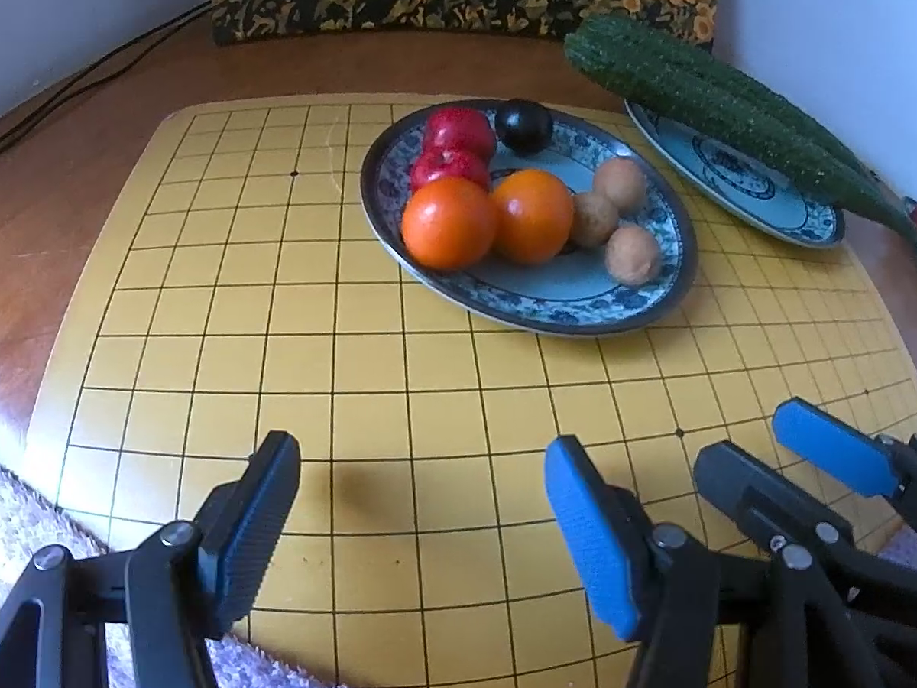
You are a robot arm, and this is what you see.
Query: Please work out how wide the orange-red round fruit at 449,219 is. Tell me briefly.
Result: Maybe 1.2 inches.
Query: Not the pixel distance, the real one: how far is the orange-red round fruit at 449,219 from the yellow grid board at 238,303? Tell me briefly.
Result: The distance is about 3.2 inches.
